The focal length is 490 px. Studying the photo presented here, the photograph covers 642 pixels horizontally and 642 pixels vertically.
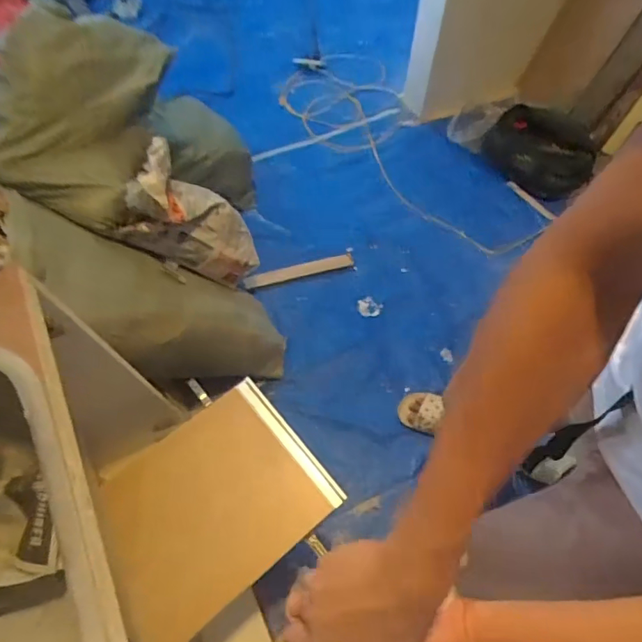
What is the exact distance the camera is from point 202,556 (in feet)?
3.018

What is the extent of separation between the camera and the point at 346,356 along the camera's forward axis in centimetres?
147.3

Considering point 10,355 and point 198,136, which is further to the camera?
point 198,136

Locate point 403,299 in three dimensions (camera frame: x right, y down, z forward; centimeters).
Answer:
(26.2, -6.8, 155.3)

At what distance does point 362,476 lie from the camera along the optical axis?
131.5cm

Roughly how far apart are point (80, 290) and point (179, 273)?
0.297m

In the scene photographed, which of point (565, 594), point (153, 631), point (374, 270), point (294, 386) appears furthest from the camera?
point (374, 270)

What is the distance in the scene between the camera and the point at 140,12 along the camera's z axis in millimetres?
2145

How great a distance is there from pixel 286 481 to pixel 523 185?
129.3 centimetres

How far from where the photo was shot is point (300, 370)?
4.756 ft

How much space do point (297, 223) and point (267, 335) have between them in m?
0.489

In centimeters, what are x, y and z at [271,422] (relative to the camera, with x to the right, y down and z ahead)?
(-10.3, 21.3, 102.5)

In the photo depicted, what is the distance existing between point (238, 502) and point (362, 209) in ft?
3.504

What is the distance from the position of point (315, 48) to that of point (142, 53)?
4.492 ft

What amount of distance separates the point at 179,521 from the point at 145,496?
3.18 inches

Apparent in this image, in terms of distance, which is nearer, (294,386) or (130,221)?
(130,221)

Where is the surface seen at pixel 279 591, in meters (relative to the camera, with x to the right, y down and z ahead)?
(-0.100, 0.653, 1.179)

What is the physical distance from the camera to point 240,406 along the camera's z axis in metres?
1.054

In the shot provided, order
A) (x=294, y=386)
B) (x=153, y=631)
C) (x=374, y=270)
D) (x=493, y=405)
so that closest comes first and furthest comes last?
(x=493, y=405)
(x=153, y=631)
(x=294, y=386)
(x=374, y=270)

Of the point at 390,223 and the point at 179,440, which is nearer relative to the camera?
the point at 179,440

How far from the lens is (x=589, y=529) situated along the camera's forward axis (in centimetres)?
51.2

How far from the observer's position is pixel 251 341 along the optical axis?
4.291 feet

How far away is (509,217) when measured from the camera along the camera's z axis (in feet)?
5.383
